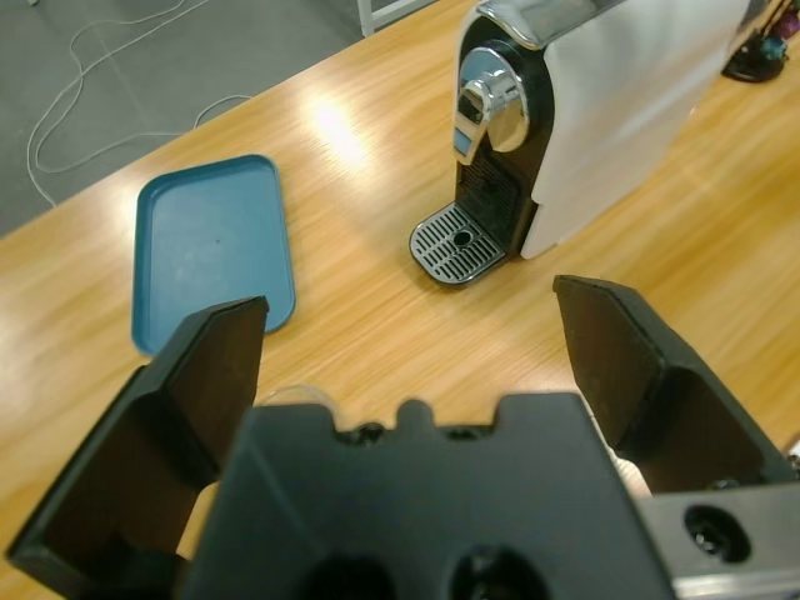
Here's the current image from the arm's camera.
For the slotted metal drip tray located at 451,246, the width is 0.084 m.
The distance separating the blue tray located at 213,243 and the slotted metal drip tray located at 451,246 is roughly 0.273 m.
